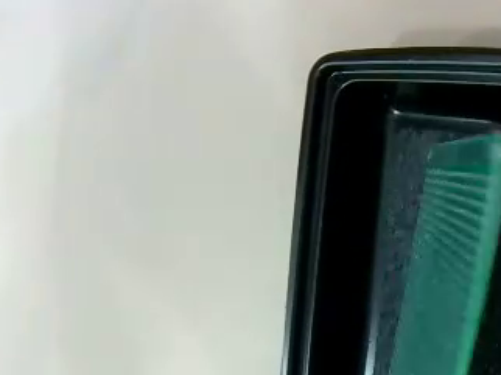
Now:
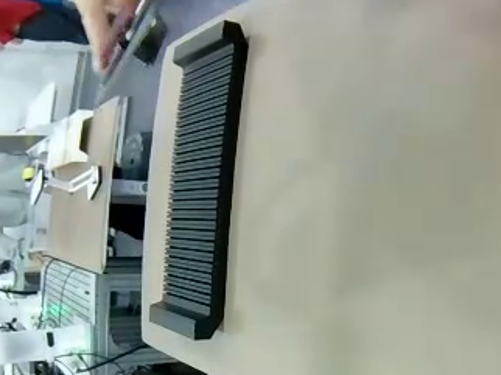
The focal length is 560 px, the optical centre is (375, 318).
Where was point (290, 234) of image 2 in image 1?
out of view
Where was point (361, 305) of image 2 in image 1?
out of view
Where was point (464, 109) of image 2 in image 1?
[126, 156]
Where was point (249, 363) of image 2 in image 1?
out of view
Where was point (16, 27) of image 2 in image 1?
out of view
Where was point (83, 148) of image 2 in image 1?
out of view
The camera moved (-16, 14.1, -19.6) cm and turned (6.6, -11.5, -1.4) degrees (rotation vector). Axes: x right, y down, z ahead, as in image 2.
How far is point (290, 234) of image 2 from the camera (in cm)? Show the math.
In image 1: out of view, so can't triangulate
Depth by eye ≈ 69.9 cm
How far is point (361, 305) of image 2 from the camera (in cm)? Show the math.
In image 1: out of view, so can't triangulate
Depth by eye ≈ 61.0 cm
